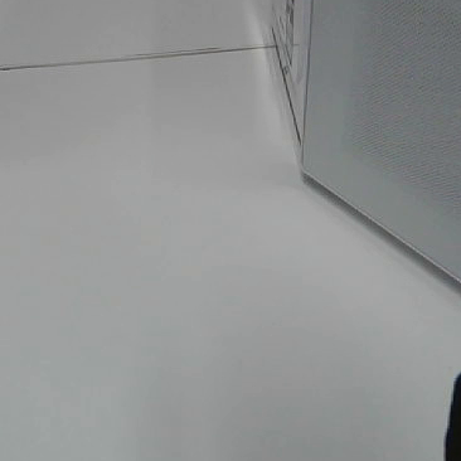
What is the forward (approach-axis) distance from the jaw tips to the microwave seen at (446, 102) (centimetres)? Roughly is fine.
The along-axis distance from the fingertips to the microwave seen at (446, 102) works out to 27 cm.
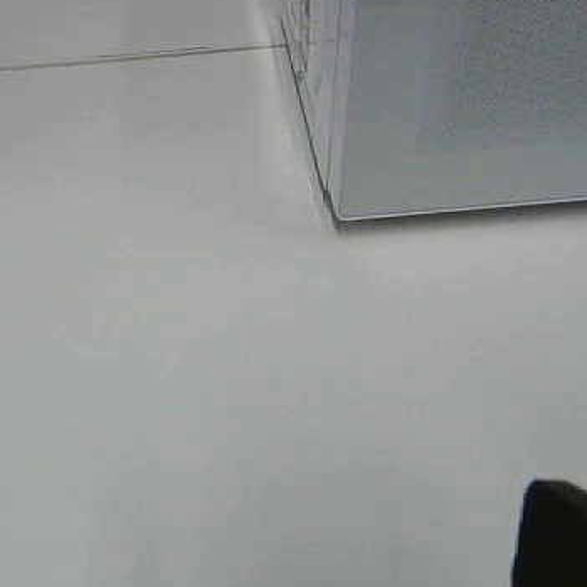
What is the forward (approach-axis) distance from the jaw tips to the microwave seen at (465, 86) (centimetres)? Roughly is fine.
The along-axis distance from the fingertips to the microwave seen at (465, 86) works out to 35 cm.
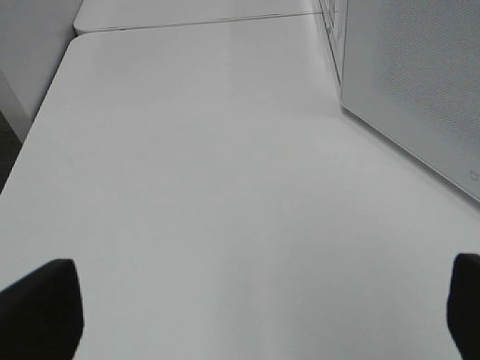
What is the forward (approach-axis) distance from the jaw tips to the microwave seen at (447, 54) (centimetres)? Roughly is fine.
The along-axis distance from the fingertips to the microwave seen at (447, 54) works out to 27 cm.
